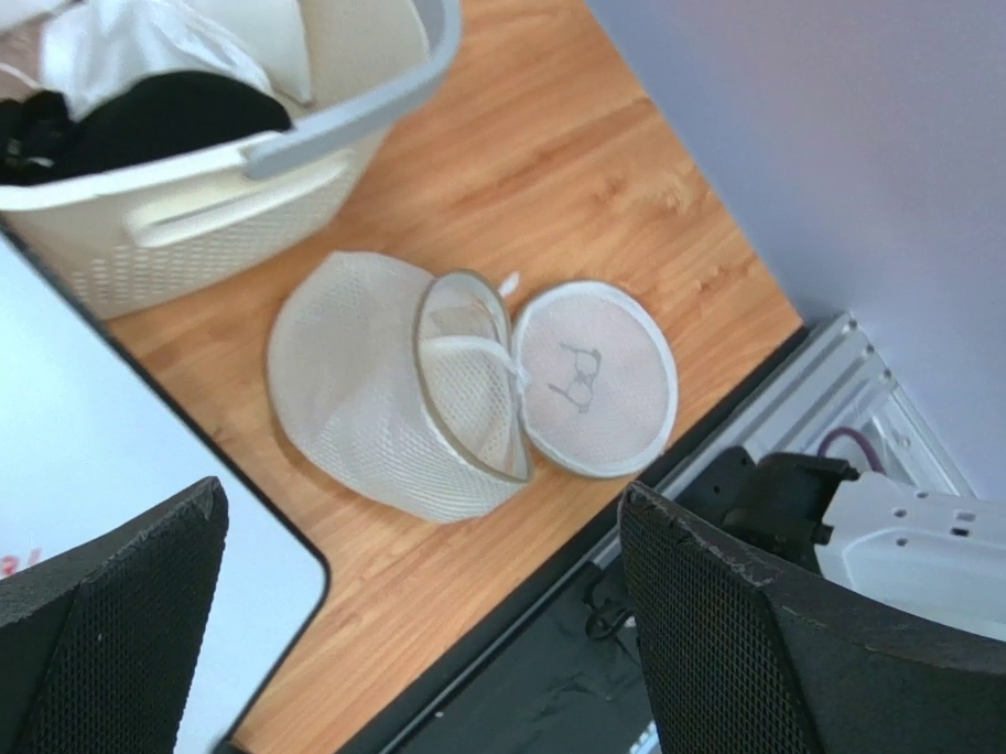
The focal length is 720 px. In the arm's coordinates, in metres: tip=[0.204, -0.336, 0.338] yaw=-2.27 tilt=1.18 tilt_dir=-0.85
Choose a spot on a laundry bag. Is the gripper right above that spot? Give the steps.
Laundry bag: pixel (422, 384)
Where the gripper would land: (256, 561)
Offset right in the image ~ 0.073 m
Offset up in the image ~ 0.093 m
Image right, in the arm's axes = (cos(yaw), sin(yaw)) = (cos(-2.27), sin(-2.27)) = (-0.644, -0.765)
Image up, in the arm's axes = (-sin(yaw), cos(yaw)) = (0.765, -0.644)
Move = offset right * image right + offset up * image up = 0.073 * (-0.644, -0.765) + 0.093 * (0.765, -0.644) = (0.024, -0.116) m
New position = tip + move = (0.204, -0.336) + (0.024, -0.116) = (0.228, -0.452) m
Length of the move = sqrt(0.024**2 + (-0.116)**2) = 0.118 m
Lined up (within 0.02 m)? 0.118 >= 0.02, so no
